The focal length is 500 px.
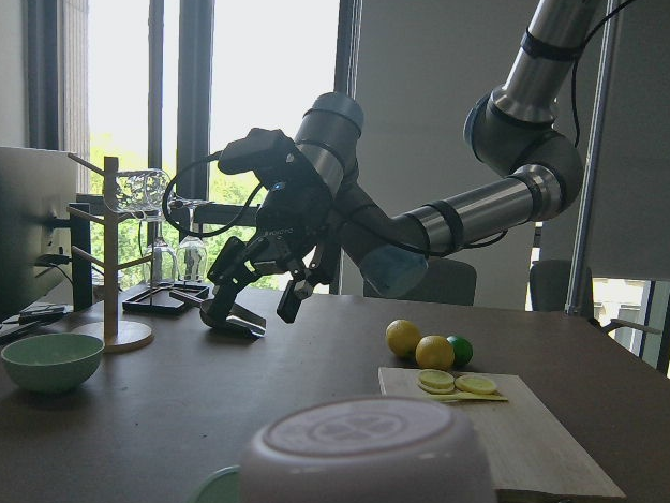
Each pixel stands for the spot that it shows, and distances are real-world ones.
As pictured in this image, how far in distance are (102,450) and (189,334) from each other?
42.3cm

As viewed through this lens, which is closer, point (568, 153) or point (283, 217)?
point (283, 217)

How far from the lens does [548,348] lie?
1045mm

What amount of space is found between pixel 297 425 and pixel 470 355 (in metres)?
0.843

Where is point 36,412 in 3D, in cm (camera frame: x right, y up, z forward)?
(-39.6, -21.4, 66.0)

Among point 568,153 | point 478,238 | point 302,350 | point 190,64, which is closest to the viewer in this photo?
point 478,238

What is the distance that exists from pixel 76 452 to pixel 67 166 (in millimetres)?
830

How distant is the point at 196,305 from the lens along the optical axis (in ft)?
3.602

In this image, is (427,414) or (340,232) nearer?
(427,414)

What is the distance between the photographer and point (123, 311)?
1129 millimetres

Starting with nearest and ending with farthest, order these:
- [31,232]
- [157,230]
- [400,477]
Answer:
[400,477] → [31,232] → [157,230]

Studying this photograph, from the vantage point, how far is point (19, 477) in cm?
52.3

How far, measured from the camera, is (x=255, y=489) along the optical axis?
10.6cm

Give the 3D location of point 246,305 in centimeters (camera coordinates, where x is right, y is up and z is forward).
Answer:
(-22.1, -13.3, 123.9)

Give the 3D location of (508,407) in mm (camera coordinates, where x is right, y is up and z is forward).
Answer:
(252, -226, 721)

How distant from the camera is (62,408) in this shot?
26.66 inches

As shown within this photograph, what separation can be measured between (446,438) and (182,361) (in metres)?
0.827

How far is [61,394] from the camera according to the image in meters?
0.715

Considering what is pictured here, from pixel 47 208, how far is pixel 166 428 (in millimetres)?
693

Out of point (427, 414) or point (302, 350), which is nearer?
point (427, 414)

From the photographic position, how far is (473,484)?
0.106 m

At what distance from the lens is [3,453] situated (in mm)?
565

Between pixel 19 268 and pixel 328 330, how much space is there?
62.7 centimetres
